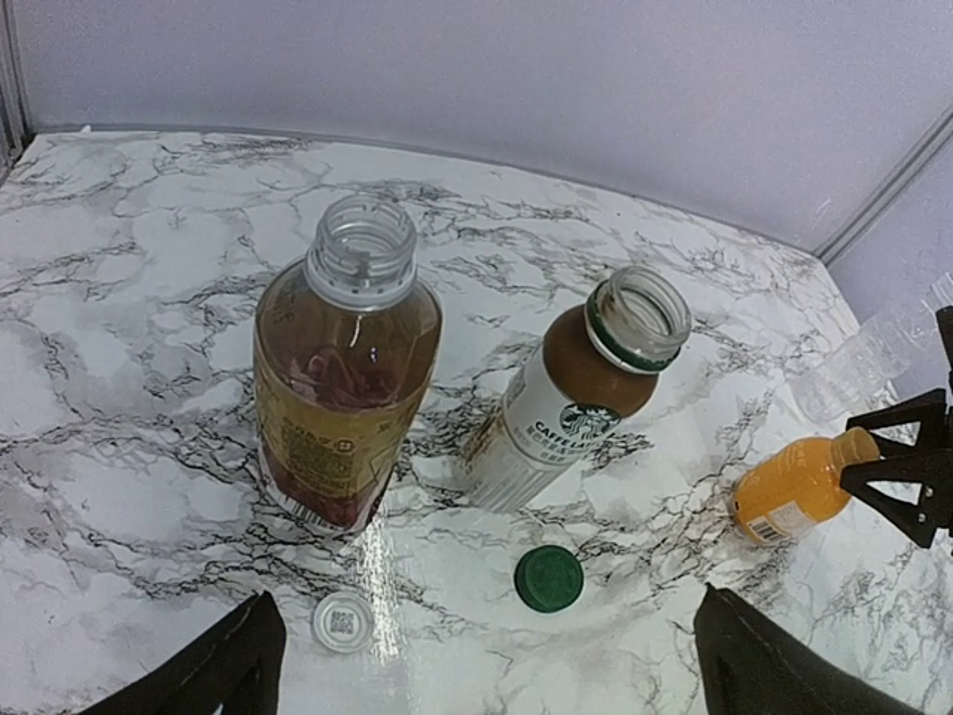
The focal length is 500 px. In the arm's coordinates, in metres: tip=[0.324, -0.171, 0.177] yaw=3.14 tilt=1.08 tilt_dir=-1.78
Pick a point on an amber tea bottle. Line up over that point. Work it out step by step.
Amber tea bottle: pixel (346, 319)
Going straight down, the gripper lands at: (373, 652)
Offset right in the picture ≈ -0.038 m
Offset up in the picture ≈ 0.079 m
Picture right, in the arm's axes = (cos(yaw), sin(yaw)) = (cos(3.14), sin(3.14)) = (-1.000, 0.002)
Picture up, in the arm's axes = (-sin(yaw), cos(yaw)) = (-0.002, -1.000)
Move = offset right * picture right + offset up * picture up = -0.038 * (-1.000, 0.002) + 0.079 * (-0.002, -1.000) = (0.038, -0.079) m
New position = tip + move = (0.324, -0.171) + (0.038, -0.079) = (0.362, -0.250) m
Distance to move = sqrt(0.038^2 + (-0.079)^2) = 0.088 m
Lined up already (within 0.02 m)? 0.088 >= 0.02, so no
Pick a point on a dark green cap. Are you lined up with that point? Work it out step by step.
Dark green cap: pixel (547, 577)
Going straight down, the gripper lands at: (373, 652)
Offset right in the picture ≈ 0.094 m
Offset up in the picture ≈ 0.045 m
Picture right, in the arm's axes = (cos(yaw), sin(yaw)) = (cos(3.14), sin(3.14)) = (-1.000, 0.002)
Picture up, in the arm's axes = (-sin(yaw), cos(yaw)) = (-0.002, -1.000)
Move = offset right * picture right + offset up * picture up = 0.094 * (-1.000, 0.002) + 0.045 * (-0.002, -1.000) = (-0.094, -0.045) m
New position = tip + move = (0.324, -0.171) + (-0.094, -0.045) = (0.230, -0.216) m
Distance to move = sqrt((-0.094)^2 + (-0.045)^2) = 0.104 m
Lined up (within 0.02 m)? 0.104 >= 0.02, so no
